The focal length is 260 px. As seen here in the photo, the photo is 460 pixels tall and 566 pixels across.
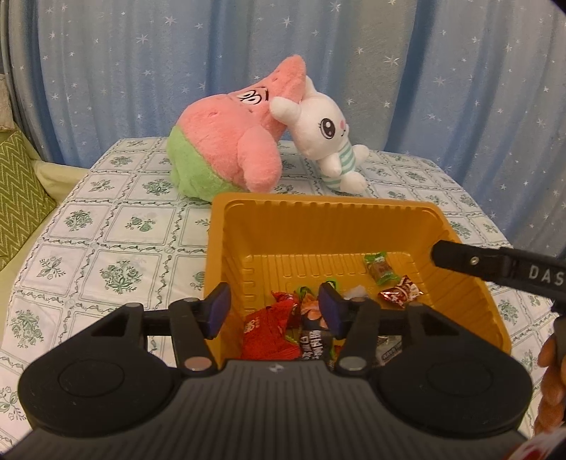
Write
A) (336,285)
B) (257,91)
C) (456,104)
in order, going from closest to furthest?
(336,285)
(257,91)
(456,104)

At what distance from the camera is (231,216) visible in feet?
0.841

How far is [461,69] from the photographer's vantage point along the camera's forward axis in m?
0.465

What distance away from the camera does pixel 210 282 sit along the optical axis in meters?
0.186

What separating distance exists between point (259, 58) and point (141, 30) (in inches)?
13.84

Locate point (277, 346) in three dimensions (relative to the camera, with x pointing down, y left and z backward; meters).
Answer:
(0.090, -0.001, -0.180)

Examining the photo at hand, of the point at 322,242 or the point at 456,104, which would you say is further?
the point at 456,104

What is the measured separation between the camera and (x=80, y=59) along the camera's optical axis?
569 mm

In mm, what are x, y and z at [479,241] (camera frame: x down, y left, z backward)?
(31, -363, -366)

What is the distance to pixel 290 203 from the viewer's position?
26.4 centimetres

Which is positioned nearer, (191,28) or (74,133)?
(191,28)

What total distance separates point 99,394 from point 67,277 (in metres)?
0.270

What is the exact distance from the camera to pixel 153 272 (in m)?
0.259

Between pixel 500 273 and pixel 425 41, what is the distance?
66.5cm

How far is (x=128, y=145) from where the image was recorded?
1.582ft

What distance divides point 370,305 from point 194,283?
0.204 m

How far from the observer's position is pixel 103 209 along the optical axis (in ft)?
1.049

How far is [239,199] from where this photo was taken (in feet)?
0.837

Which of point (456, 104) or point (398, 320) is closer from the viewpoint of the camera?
point (398, 320)

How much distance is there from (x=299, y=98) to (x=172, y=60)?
0.461 m

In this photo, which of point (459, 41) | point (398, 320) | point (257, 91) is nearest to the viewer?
point (398, 320)

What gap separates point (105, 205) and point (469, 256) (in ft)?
1.384

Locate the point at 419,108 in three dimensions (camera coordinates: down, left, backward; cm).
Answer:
(-31.0, -38.4, -58.2)
